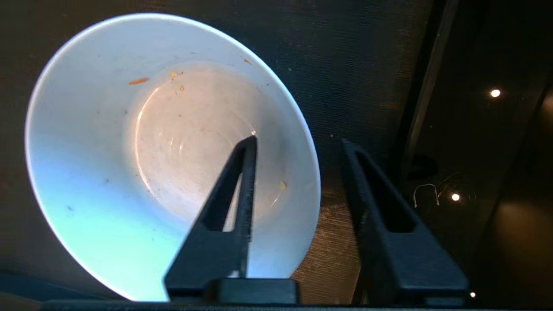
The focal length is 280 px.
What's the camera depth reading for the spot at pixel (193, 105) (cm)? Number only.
15.1
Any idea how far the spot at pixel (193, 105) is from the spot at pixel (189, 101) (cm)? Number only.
0.3
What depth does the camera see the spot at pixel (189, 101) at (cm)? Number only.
15.1
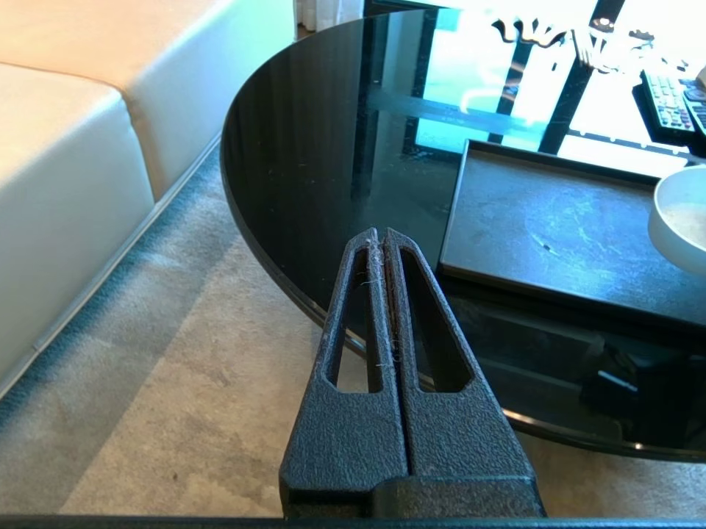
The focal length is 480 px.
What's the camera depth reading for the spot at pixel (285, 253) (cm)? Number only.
49.6
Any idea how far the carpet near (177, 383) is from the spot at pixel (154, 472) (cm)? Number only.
16.3
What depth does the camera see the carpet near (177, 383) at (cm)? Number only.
87.0
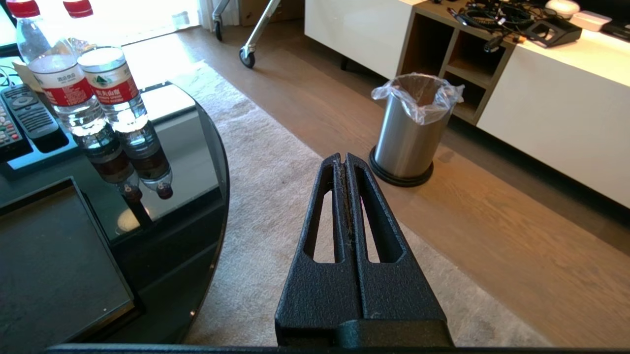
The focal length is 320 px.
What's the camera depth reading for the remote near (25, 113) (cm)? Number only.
57.5
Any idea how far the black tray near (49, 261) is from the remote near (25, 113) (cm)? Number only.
35.2
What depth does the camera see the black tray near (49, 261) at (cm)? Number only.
38.8
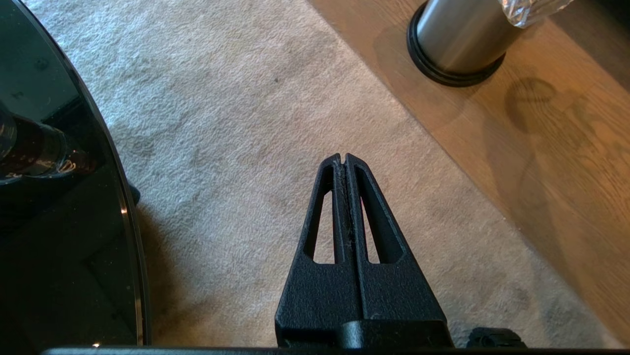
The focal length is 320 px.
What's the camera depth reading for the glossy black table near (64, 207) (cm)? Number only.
24.6
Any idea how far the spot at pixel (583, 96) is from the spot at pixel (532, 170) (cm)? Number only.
22.1
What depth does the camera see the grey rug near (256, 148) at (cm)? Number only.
70.5
